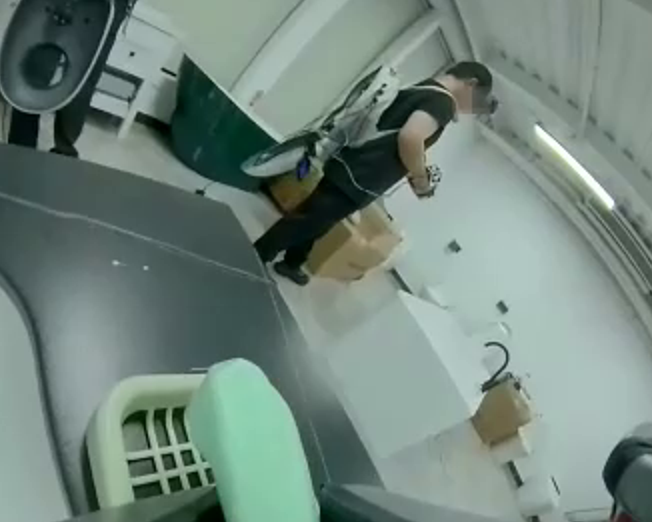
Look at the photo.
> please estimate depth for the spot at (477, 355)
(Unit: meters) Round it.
approx. 2.35 meters
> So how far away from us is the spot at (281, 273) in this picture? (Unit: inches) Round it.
approx. 81 inches
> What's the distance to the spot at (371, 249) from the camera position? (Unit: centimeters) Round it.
approx. 274 centimeters
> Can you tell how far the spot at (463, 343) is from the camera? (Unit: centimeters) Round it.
approx. 217 centimeters
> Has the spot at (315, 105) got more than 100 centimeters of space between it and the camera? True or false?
true
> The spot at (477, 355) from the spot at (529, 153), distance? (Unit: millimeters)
approx. 3425 millimeters
